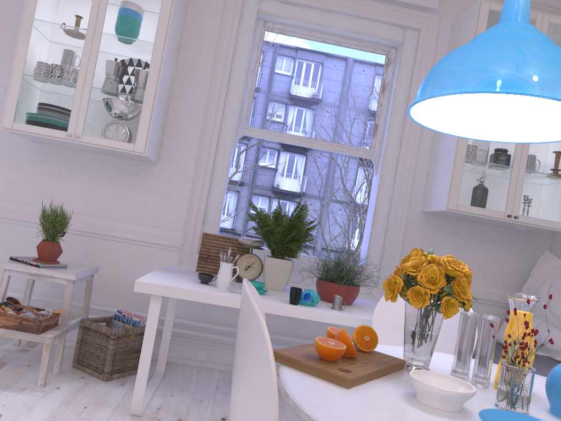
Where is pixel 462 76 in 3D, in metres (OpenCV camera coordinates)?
(0.51, -0.38, 1.36)

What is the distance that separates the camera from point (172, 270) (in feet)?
8.98

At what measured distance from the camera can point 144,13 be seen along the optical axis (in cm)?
281

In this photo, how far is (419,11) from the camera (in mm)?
3320

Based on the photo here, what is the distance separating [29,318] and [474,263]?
107 inches

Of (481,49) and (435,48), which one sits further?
(435,48)

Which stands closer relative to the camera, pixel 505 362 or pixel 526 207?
pixel 505 362

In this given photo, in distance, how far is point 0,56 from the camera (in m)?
3.13

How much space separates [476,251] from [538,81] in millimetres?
2244

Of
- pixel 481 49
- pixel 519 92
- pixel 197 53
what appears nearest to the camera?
pixel 519 92

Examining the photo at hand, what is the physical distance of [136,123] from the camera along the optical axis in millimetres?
2790

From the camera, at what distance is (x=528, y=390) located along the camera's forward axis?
1122 mm

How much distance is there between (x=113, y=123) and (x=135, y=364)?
4.52 ft

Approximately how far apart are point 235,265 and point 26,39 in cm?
175

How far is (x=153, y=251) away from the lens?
10.4 feet

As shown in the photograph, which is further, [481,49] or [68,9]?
[68,9]

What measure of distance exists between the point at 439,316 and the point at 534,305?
254mm

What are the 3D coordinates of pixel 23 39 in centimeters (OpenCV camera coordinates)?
(-146, -97, 276)

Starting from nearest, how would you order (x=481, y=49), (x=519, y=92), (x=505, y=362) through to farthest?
(x=505, y=362), (x=519, y=92), (x=481, y=49)

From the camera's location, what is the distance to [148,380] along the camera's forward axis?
2694 millimetres

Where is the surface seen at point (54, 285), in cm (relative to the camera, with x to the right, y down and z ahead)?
(-145, 48, 312)

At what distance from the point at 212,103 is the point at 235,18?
0.60 metres

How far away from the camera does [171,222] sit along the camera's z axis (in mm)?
3183
